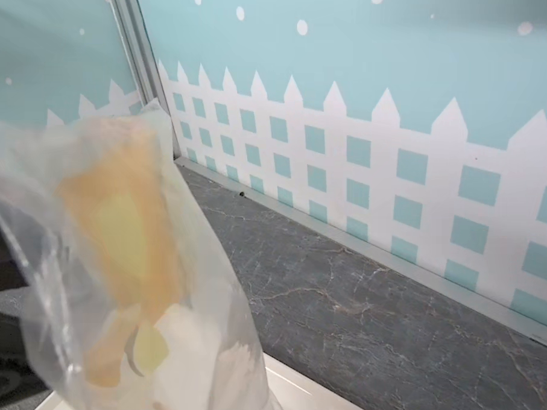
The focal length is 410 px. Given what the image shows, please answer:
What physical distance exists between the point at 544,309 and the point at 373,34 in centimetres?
27.9

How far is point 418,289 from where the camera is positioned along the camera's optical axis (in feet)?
1.432

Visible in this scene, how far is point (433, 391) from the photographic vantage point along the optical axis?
350 mm

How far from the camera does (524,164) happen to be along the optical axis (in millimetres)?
380

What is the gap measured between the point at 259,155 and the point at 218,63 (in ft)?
0.440

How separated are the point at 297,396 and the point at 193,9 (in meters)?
0.481

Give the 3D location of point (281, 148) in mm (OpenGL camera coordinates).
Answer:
(4, 71, -575)

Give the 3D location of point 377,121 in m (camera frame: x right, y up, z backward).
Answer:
(0.099, 0.078, -0.455)

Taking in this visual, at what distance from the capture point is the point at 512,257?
1.378 feet

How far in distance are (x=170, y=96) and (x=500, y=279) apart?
547mm

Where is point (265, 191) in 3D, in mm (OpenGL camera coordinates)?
(-19, 19, -641)

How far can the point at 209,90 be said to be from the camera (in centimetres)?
62.9

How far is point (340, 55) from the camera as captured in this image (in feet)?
1.480

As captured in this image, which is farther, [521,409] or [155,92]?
[155,92]

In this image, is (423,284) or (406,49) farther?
(423,284)

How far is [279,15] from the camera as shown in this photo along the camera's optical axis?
1.573ft

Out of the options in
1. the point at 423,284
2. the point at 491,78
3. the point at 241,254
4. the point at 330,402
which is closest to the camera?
the point at 330,402

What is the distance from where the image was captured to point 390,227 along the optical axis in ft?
1.648

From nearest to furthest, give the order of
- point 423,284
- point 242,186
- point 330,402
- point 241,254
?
point 330,402
point 423,284
point 241,254
point 242,186

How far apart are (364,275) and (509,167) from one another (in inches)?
6.09

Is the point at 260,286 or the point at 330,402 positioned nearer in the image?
the point at 330,402

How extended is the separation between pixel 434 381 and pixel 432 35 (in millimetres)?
266

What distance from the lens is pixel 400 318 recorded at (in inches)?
16.13
